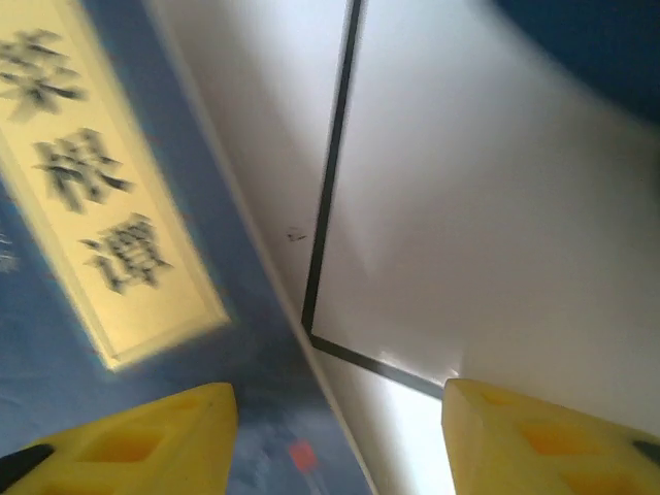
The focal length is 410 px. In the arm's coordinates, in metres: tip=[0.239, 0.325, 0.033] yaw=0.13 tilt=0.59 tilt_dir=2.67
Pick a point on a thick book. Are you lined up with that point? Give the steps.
Thick book: pixel (131, 165)
Going straight down, the gripper lands at: (379, 363)
Error right in the image ≈ -0.045 m
Error up in the image ≈ 0.054 m
Image right, in the arm's axes = (cos(yaw), sin(yaw)) = (cos(0.13), sin(0.13)) = (0.992, 0.130)
Image up, in the arm's axes = (-sin(yaw), cos(yaw)) = (-0.130, 0.992)
Move = error right × image right + error up × image up = -0.045 × (0.992, 0.130) + 0.054 × (-0.130, 0.992) = (-0.052, 0.048) m
Target = tip + move = (0.239, 0.325) + (-0.052, 0.048) = (0.187, 0.373) m
Length of the move = √((-0.052)² + 0.048²) = 0.071 m
Lined up (within 0.02 m)? 0.071 ≥ 0.02, so no
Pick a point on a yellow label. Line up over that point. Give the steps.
Yellow label: pixel (78, 165)
Going straight down, the gripper lands at: (379, 363)
Error right in the image ≈ -0.053 m
Error up in the image ≈ 0.054 m
Image right, in the arm's axes = (cos(yaw), sin(yaw)) = (cos(0.13), sin(0.13)) = (0.992, 0.130)
Image up, in the arm's axes = (-sin(yaw), cos(yaw)) = (-0.130, 0.992)
Move = error right × image right + error up × image up = -0.053 × (0.992, 0.130) + 0.054 × (-0.130, 0.992) = (-0.060, 0.047) m
Target = tip + move = (0.239, 0.325) + (-0.060, 0.047) = (0.179, 0.372) m
Length of the move = √((-0.060)² + 0.047²) = 0.076 m
Already lined up (within 0.02 m)? 0.076 ≥ 0.02, so no
